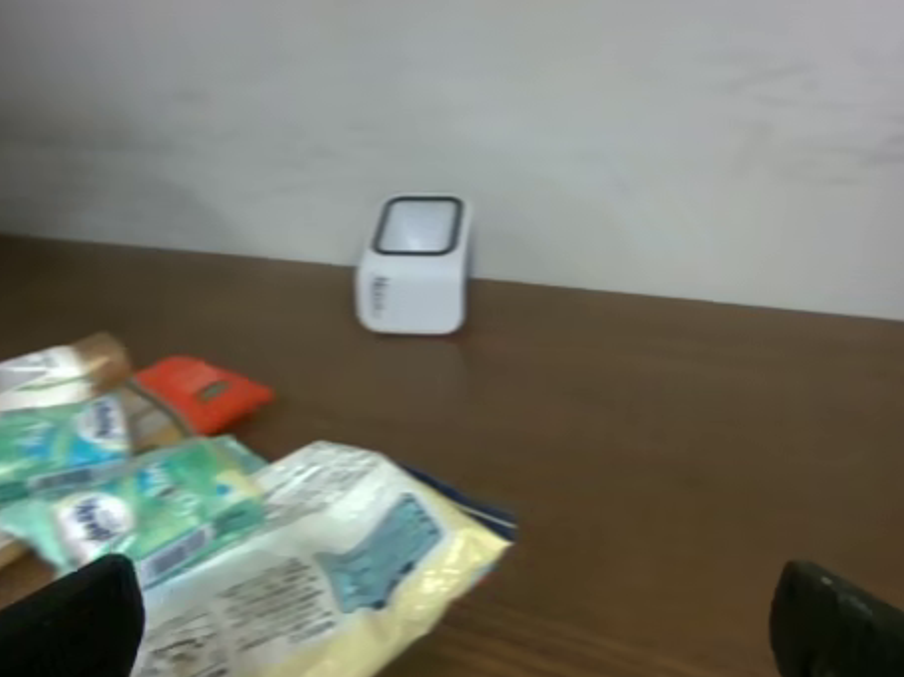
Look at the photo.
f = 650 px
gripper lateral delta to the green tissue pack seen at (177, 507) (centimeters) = 11.9 left
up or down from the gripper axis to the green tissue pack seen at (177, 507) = down
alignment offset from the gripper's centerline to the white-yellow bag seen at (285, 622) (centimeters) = 6.8 left, 13.3 down
